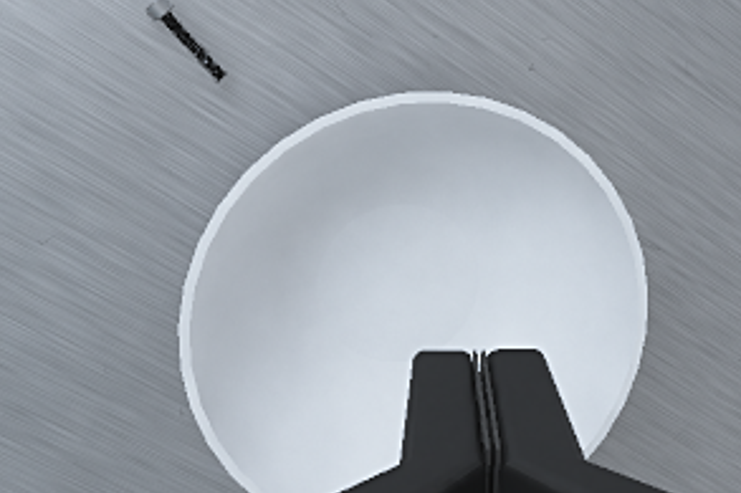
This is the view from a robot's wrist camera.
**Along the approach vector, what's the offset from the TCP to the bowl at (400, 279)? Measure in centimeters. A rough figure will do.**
~15 cm

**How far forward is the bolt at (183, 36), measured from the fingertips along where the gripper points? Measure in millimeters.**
~150 mm

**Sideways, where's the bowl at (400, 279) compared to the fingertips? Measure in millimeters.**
Left by 14 mm

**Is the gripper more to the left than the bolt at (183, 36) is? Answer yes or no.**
No

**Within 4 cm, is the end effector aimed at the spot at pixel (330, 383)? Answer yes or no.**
No

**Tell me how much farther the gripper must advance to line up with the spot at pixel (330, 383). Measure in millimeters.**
~138 mm

